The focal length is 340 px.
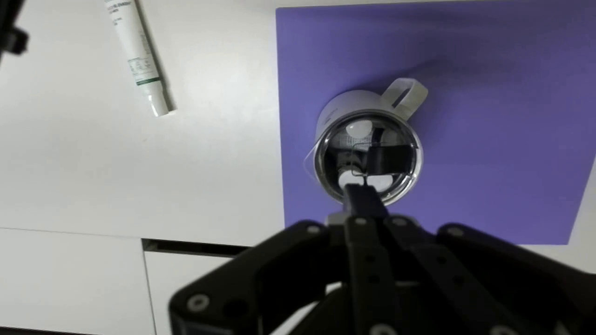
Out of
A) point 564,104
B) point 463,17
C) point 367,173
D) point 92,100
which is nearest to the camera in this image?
point 367,173

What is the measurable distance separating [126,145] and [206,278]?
34.5cm

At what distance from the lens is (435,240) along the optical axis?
0.119 metres

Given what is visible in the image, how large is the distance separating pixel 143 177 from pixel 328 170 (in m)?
0.241

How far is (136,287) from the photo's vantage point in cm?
46.8

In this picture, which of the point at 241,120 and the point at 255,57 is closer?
the point at 255,57

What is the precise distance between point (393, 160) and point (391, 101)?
81 millimetres

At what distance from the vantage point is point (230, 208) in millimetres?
410

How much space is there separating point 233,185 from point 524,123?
0.318m

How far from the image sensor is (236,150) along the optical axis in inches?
15.03

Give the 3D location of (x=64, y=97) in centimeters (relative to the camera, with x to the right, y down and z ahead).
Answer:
(-25.6, -7.8, 37.2)

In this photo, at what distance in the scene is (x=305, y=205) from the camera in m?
0.400

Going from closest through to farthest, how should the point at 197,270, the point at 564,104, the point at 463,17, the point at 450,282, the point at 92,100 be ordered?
the point at 450,282 → the point at 463,17 → the point at 564,104 → the point at 92,100 → the point at 197,270

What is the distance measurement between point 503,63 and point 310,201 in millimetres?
239

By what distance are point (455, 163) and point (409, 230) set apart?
0.278 metres

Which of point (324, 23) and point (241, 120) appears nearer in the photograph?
point (324, 23)

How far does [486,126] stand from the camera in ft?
1.152

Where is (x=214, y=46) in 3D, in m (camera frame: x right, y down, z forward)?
(-0.085, -0.123, 0.341)

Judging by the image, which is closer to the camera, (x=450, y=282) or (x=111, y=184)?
(x=450, y=282)

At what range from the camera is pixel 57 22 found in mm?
343

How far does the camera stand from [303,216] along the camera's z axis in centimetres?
40.5

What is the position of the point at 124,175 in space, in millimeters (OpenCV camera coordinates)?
(-207, 7, 403)

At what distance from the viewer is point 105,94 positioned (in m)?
0.368
